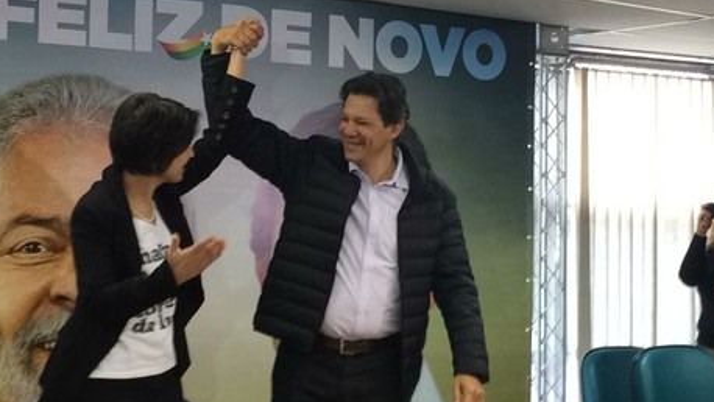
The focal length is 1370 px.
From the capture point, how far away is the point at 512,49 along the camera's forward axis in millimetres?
6688

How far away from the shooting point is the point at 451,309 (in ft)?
15.8

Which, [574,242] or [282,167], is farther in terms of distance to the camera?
[574,242]

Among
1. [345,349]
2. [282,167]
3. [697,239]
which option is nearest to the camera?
[345,349]

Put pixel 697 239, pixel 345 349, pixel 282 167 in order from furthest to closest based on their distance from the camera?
pixel 697 239
pixel 282 167
pixel 345 349

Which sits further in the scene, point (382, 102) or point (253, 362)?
point (253, 362)

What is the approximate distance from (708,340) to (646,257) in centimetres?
116

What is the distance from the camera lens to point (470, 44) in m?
6.55

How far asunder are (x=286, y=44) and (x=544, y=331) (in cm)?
207

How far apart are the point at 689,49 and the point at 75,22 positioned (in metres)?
3.63

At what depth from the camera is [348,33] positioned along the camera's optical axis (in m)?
6.21

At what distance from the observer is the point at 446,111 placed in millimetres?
6462

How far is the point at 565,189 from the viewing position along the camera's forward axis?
23.1 feet

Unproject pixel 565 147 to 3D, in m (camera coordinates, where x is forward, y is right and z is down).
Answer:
(7.06, 1.07, -0.28)

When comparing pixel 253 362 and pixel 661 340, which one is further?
pixel 661 340

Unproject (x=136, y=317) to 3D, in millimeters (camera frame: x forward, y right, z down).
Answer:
(4788, -774, 407)

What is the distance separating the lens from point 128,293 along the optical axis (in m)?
4.58

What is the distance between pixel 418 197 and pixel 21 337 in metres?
1.77

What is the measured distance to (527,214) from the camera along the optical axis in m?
6.69

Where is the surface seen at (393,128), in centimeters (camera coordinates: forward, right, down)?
(503, 13, -27)

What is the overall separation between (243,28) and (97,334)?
1.60 meters

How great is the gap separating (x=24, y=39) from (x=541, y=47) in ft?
8.57

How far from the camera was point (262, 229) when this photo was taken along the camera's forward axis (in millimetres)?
5947
